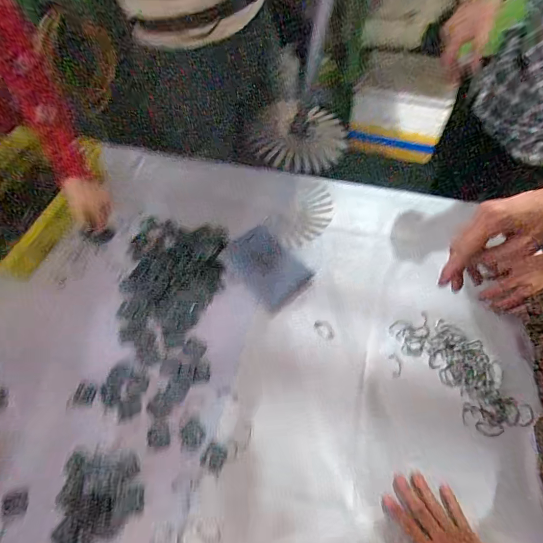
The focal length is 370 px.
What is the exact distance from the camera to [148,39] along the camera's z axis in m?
0.702

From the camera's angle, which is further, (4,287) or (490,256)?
(4,287)

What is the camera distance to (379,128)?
155.2 centimetres

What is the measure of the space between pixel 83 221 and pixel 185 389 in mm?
420

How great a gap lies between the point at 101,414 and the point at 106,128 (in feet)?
2.197

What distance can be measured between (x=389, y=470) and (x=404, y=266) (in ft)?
1.174

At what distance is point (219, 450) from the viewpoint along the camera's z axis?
1.929 feet

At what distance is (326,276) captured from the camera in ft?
2.392

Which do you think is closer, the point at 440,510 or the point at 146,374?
the point at 440,510

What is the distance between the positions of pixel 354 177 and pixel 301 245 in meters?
1.039

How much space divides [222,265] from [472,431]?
0.508 metres

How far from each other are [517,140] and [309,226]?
1.377ft

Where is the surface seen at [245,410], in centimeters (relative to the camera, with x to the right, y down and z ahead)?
(-4.4, 23.1, 61.8)

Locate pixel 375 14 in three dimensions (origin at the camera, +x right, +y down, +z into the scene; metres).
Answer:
(0.314, -0.773, 1.112)

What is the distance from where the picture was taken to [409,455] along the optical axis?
57.4 centimetres

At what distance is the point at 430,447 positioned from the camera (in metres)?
0.578

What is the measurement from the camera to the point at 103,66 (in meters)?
0.778

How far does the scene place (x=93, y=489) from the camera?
1.858 ft

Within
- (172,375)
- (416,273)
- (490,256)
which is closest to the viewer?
(490,256)

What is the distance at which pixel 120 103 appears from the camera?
2.814ft

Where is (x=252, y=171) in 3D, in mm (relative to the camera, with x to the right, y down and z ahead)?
(-46, -235, 868)

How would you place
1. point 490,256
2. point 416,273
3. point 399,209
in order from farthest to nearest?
point 399,209 > point 416,273 > point 490,256
